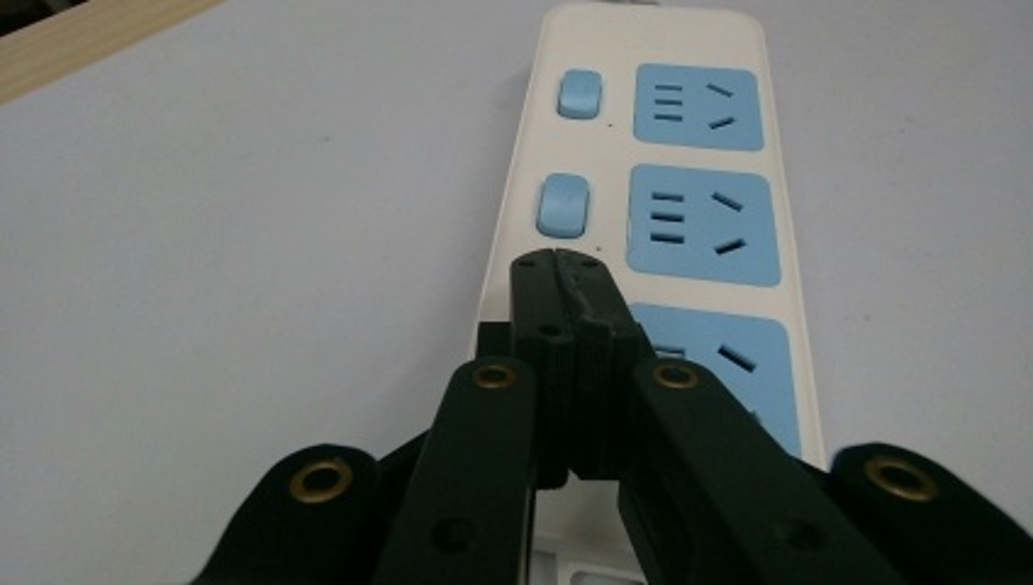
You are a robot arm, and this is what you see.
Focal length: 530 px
[request] Does the blue switch at pixel [564, 188] fit in 0.87 in of space side to side?
[reply] yes
[request] Distance of the blue switch at pixel [564, 188] from the lens in inches?
[reply] 5 in
